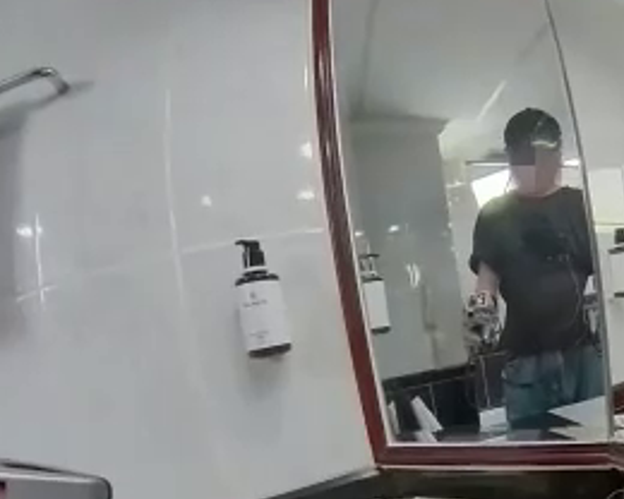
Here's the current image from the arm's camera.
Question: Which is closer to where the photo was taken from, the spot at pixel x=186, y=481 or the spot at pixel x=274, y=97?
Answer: the spot at pixel x=186, y=481

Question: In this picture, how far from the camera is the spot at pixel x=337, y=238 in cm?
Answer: 61.9 centimeters

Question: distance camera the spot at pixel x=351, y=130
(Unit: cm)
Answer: 64.3 centimeters

